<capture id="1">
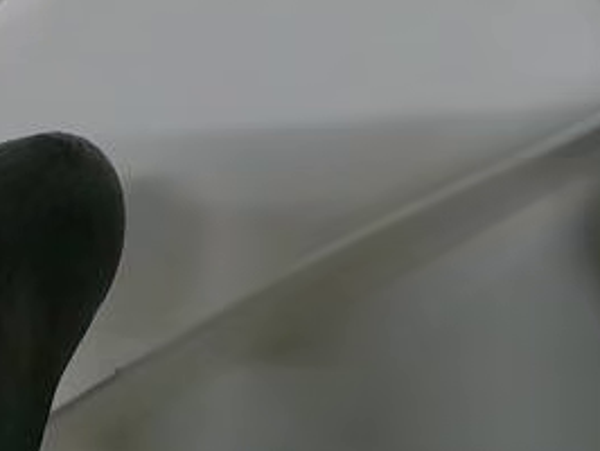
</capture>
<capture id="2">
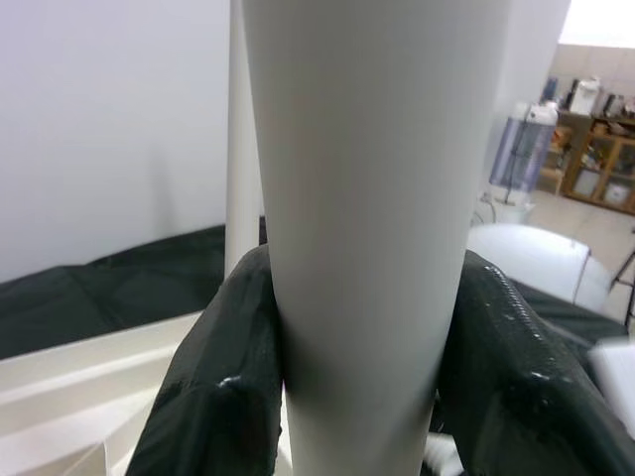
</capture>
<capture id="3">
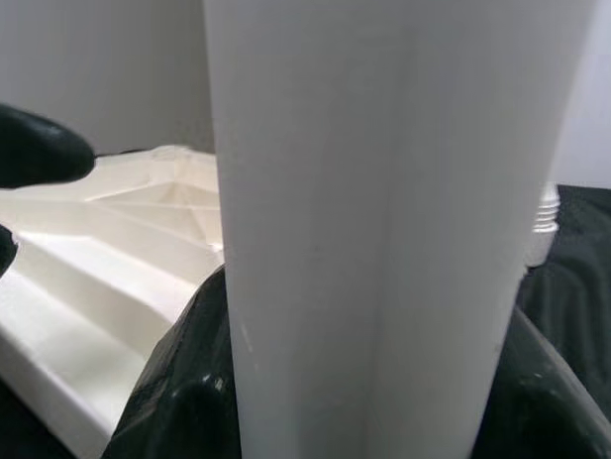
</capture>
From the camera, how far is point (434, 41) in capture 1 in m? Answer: 0.115
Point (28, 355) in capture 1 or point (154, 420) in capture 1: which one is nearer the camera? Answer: point (28, 355) in capture 1
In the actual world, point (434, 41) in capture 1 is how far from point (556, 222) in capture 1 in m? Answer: 0.027
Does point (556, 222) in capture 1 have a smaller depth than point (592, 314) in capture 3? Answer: Yes.
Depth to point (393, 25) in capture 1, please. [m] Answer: 0.117
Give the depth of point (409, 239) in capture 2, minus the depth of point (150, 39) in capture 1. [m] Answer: -0.071
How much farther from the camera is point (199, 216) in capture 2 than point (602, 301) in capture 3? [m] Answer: 0.393
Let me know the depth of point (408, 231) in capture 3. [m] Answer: 0.053
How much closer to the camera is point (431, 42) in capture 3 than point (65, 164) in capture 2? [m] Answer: 0.433
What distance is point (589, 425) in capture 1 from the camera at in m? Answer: 0.104
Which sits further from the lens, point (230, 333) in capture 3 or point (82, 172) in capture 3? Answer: point (82, 172) in capture 3
